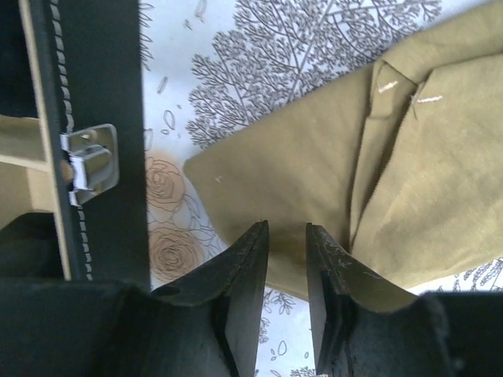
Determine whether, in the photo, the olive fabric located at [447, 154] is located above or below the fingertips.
The olive fabric located at [447, 154] appears above the fingertips in the photo.
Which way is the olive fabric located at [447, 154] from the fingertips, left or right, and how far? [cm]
6.3 cm right.
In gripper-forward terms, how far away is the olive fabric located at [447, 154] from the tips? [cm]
That'd be 1.3 cm.
